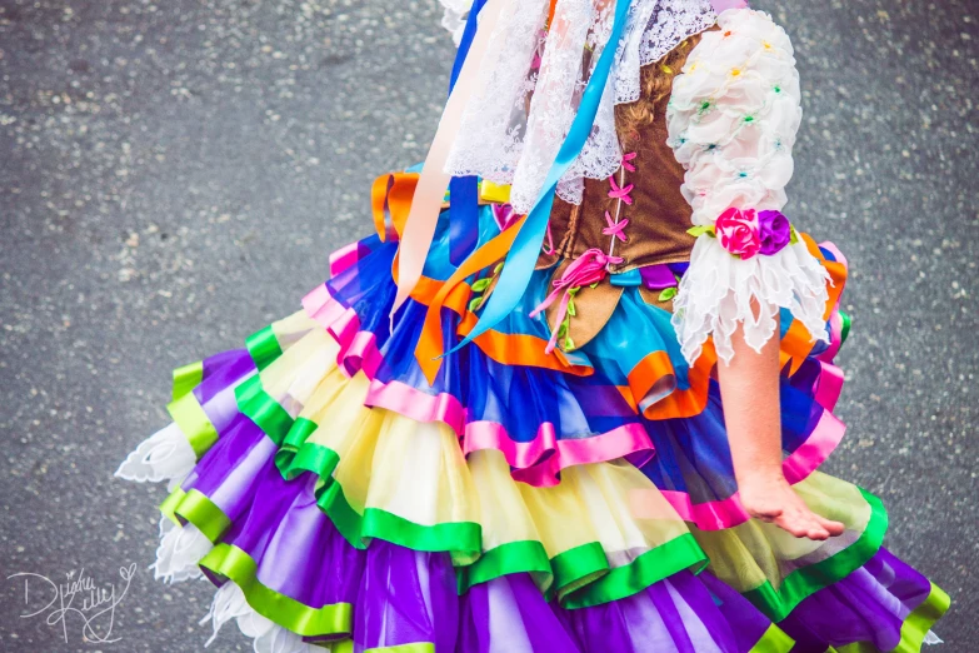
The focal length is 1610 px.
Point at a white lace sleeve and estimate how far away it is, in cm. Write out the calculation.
Location: (742, 187)
Edge pixels: (734, 9), (752, 347)
Size in pixels = √((752 - 734)² + (347 - 9)²) = 338 px
Physical size ≈ 34.3 cm
Distance = focal length × physical size / size in pixels = 1610 × 34.3 / 338 = 163.4 cm
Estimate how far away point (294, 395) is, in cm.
183.1
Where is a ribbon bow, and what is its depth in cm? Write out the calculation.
Location: (573, 282)
Edge pixels: (544, 350), (600, 250)
Size in pixels = √((600 - 544)² + (350 - 250)²) = 115 px
Physical size ≈ 12.9 cm
Distance = focal length × physical size / size in pixels = 1610 × 12.9 / 115 = 180.6 cm
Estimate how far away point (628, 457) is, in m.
1.779
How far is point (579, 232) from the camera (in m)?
1.825
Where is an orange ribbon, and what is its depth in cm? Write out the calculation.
Location: (434, 312)
Edge pixels: (418, 363), (524, 215)
Size in pixels = √((524 - 418)² + (363 - 215)²) = 182 px
Physical size ≈ 20.2 cm
Distance = focal length × physical size / size in pixels = 1610 × 20.2 / 182 = 178.7 cm
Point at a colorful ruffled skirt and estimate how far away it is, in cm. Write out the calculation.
Location: (507, 483)
Edge pixels: (144, 445), (944, 596)
Size in pixels = √((944 - 144)² + (596 - 445)²) = 814 px
Physical size ≈ 89.5 cm
Distance = focal length × physical size / size in pixels = 1610 × 89.5 / 814 = 177.0 cm
